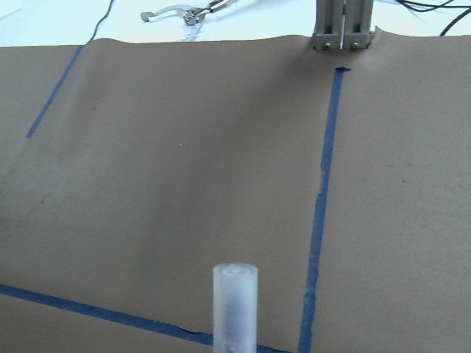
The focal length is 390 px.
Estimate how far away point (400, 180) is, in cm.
38.4
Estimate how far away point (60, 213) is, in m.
0.464
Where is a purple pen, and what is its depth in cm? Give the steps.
Location: (235, 278)
Opposite edges: (214, 335), (255, 335)
Size in the image = 255 - 214 = 41 px
Actual size ≈ 1.4 cm
Depth = focal length · actual size / size in the image = 390 · 1.4 / 41 = 13.3 cm
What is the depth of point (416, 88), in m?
0.437
